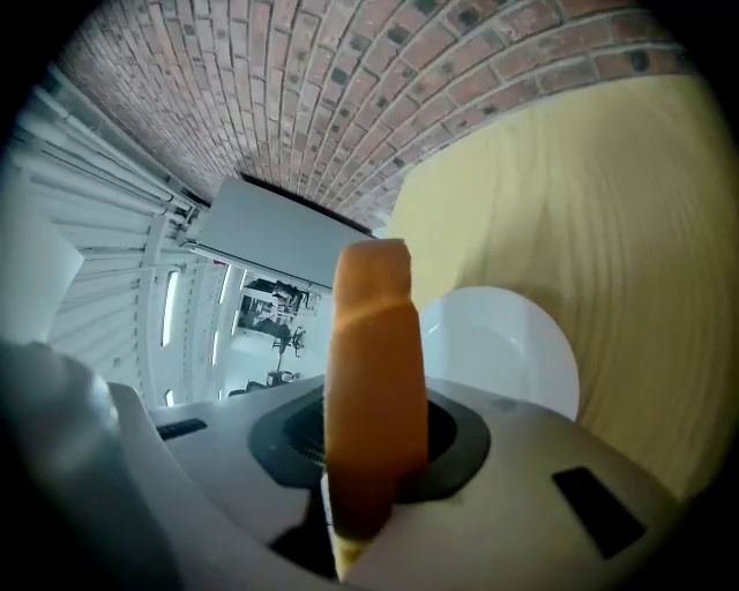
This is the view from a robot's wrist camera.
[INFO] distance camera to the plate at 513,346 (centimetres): 9.2
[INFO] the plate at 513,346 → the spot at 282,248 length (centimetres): 130.8
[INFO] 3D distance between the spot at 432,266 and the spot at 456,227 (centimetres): 5.3
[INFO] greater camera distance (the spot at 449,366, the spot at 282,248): spot at 282,248
